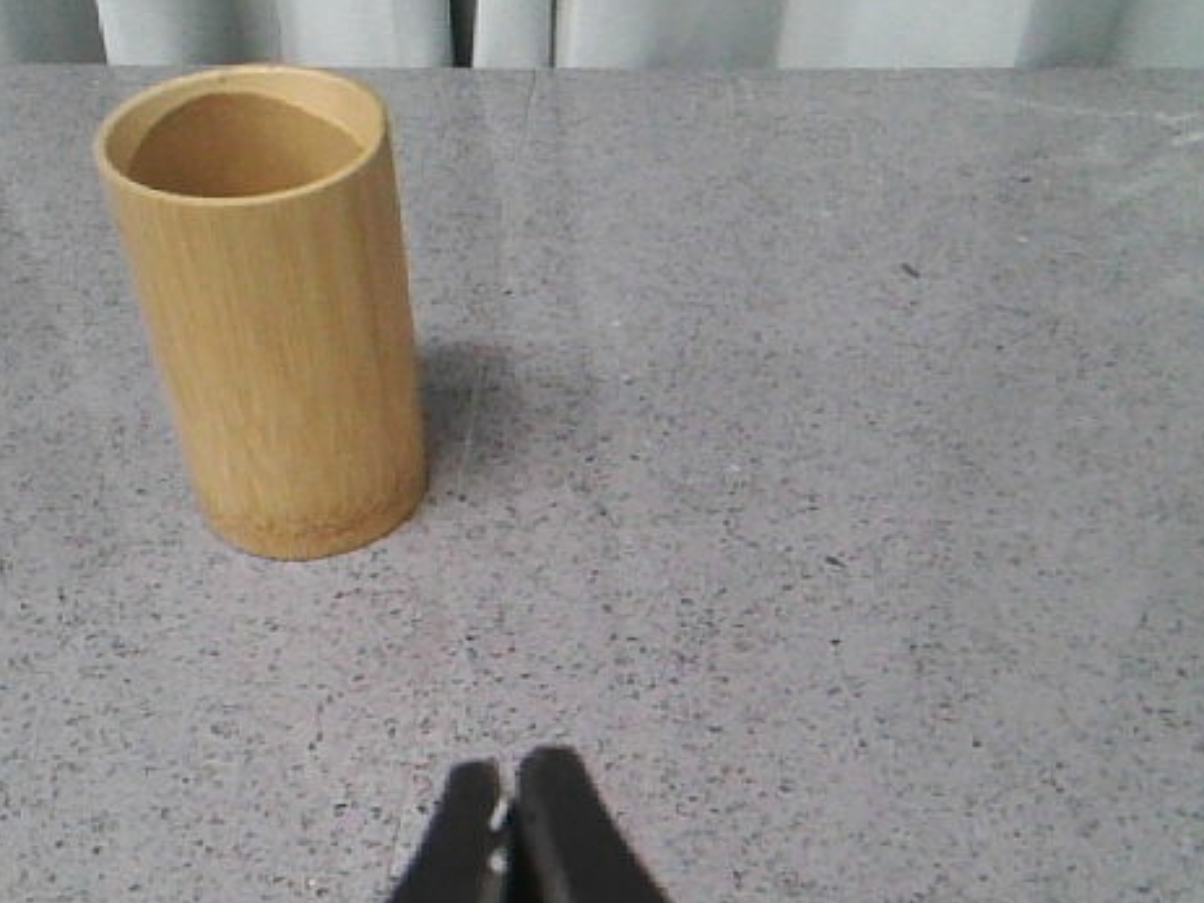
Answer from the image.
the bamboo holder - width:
7 cm.
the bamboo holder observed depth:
39 cm.
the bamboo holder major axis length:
15 cm.
